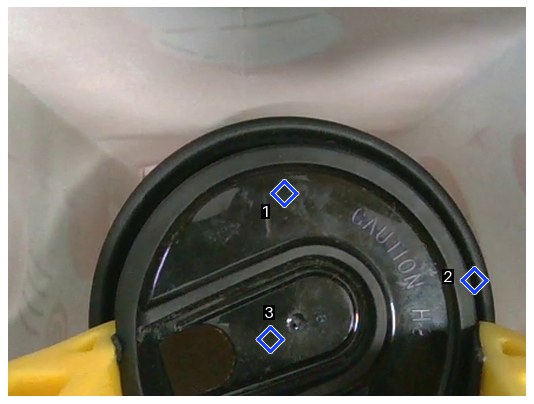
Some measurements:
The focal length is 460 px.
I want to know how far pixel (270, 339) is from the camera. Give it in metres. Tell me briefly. 0.090 m from the camera.
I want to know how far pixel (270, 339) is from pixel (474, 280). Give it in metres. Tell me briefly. Around 0.043 m, point to point.
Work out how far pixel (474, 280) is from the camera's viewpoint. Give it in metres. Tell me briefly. Estimated at 0.092 m.
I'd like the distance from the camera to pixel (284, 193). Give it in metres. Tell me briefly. Roughly 0.092 m.
